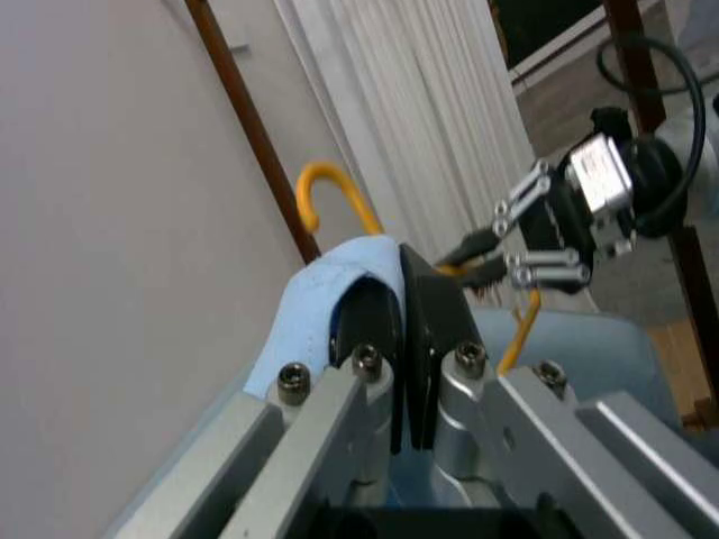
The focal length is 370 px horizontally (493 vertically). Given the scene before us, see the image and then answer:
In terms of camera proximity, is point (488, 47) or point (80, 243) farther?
point (488, 47)

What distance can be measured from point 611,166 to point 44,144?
2.574 feet

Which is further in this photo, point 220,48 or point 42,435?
point 220,48

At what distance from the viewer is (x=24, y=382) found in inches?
19.79

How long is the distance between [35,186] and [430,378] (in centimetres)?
70.3

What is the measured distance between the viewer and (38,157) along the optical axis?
22.48 inches

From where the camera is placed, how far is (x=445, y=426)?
99 millimetres

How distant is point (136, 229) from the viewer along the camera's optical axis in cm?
66.3

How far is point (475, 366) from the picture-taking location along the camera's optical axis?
94 millimetres

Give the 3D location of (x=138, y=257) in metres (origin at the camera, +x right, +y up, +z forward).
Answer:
(-0.392, 0.021, 0.654)

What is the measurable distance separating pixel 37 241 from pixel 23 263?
0.031m

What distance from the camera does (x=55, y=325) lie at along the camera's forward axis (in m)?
0.542

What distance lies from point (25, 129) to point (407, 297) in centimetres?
71.3

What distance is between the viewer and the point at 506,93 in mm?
1020

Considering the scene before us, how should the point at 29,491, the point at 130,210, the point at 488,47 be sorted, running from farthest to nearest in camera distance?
1. the point at 488,47
2. the point at 130,210
3. the point at 29,491

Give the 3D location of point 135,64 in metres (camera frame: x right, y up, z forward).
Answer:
(-0.450, 0.319, 0.736)

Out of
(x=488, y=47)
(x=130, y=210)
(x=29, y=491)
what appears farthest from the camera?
(x=488, y=47)

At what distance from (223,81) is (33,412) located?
2.105 feet

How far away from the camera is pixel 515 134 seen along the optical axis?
41.02 inches

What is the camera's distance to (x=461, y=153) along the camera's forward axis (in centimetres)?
111.8

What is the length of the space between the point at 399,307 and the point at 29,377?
620 mm

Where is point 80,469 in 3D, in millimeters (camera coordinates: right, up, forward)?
(-401, -214, 526)

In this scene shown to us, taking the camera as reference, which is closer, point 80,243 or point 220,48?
point 80,243
